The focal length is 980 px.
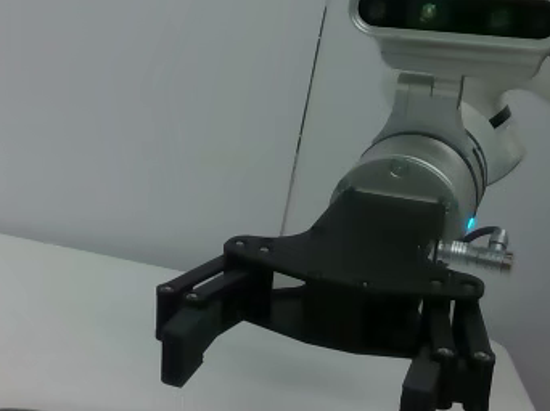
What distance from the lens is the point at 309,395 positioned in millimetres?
651

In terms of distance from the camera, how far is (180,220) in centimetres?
86.4

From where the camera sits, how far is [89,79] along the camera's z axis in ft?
2.721

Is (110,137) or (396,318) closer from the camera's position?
(396,318)

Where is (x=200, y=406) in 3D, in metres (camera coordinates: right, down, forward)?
(-0.045, 0.122, 0.596)

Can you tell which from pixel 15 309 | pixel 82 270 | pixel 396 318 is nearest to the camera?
pixel 396 318

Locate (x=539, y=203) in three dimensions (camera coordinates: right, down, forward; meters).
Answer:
(0.221, -0.003, 0.851)

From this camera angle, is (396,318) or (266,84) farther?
(266,84)

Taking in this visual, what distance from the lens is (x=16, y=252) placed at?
81.5 cm

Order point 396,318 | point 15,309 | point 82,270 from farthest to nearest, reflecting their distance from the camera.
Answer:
1. point 82,270
2. point 15,309
3. point 396,318

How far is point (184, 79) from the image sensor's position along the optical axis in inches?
32.78

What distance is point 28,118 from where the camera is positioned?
836 millimetres

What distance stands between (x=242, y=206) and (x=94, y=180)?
133 mm

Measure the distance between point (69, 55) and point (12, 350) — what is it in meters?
0.302

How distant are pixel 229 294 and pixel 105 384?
0.899 ft

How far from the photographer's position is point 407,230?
14.67 inches

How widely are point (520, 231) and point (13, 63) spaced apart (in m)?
0.455

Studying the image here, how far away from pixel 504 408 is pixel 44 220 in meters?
0.414

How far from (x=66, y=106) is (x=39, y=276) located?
0.158 metres

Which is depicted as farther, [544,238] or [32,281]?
[544,238]

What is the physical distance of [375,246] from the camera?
36.5 cm

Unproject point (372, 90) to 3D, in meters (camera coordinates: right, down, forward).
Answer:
(0.082, -0.098, 0.841)

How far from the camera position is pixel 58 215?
0.859 metres
